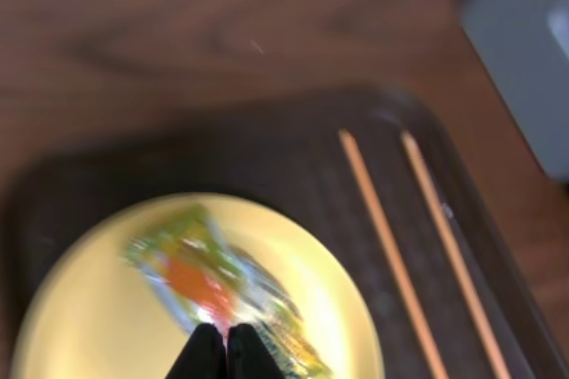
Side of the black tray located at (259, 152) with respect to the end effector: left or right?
Right.
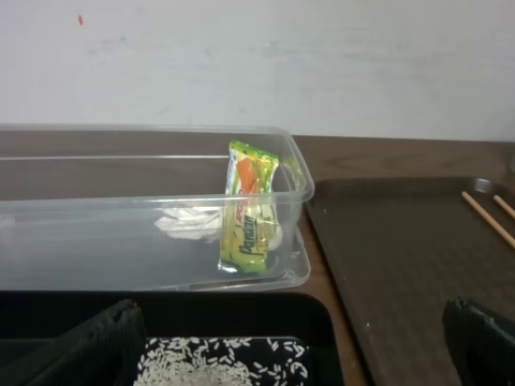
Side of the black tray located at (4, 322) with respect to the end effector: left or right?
Left.
